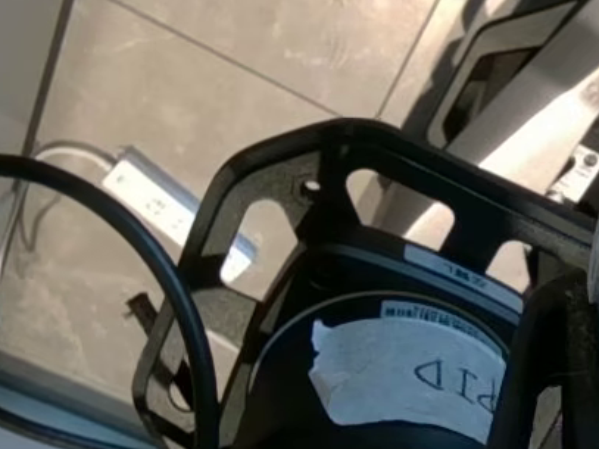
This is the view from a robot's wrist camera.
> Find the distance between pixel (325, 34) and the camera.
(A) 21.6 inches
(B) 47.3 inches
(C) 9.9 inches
B
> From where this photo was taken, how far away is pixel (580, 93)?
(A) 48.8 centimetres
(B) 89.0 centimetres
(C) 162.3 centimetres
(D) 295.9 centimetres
B
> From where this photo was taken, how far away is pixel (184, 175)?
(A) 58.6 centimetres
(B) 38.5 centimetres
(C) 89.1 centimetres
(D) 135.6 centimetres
D
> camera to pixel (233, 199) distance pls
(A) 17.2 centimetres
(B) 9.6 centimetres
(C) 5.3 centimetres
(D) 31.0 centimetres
D
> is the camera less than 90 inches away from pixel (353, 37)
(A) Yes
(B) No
A
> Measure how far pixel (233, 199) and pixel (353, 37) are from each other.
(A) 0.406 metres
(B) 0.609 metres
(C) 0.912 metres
C
